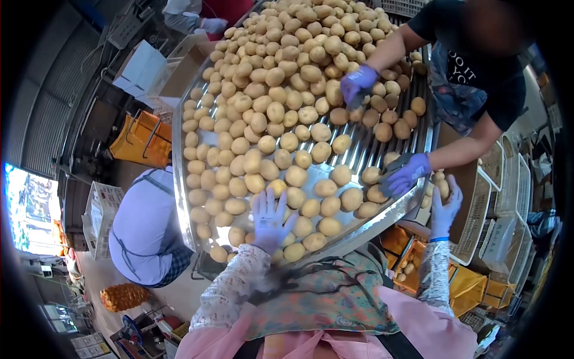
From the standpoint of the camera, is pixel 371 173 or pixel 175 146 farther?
pixel 175 146

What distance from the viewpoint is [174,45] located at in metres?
1.878

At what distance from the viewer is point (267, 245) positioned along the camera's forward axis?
463 mm

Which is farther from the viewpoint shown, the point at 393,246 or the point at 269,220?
the point at 393,246

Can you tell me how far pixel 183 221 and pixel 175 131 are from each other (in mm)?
372

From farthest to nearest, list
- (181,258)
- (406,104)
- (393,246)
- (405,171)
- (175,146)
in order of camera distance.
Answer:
1. (393,246)
2. (181,258)
3. (175,146)
4. (406,104)
5. (405,171)

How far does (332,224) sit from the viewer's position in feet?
1.637

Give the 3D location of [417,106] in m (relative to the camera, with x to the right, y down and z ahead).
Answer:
(0.461, -0.243, 0.500)

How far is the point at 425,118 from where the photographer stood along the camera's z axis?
50.2 cm

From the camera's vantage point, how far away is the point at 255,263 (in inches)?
16.35

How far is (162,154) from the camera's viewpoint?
1.207 metres

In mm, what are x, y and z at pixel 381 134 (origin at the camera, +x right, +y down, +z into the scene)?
(298, -127, 520)

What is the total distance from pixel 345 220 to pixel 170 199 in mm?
707

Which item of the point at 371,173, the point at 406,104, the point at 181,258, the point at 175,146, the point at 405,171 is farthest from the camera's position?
the point at 181,258

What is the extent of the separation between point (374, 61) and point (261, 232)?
0.560 meters

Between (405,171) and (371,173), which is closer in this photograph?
(405,171)

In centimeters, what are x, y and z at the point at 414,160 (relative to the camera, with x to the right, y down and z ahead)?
(32.7, -3.6, 39.1)

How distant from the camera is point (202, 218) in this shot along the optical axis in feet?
1.952

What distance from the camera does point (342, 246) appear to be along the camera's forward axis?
0.472 metres

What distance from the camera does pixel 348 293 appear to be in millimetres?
249

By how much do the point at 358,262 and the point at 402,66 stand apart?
736mm

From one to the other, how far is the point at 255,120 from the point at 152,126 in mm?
867

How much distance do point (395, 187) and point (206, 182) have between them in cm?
58.7
